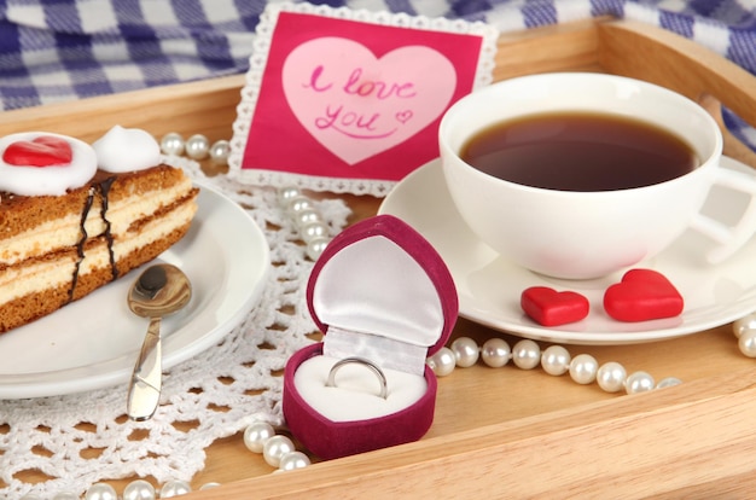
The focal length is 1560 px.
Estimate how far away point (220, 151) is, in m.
0.658
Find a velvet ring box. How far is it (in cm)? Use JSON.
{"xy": [379, 329], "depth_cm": 50.3}
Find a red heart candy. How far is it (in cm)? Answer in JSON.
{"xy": [643, 297], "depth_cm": 52.7}
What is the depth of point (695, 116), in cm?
57.0
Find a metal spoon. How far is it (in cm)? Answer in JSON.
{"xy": [153, 306], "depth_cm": 55.8}
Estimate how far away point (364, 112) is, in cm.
65.5
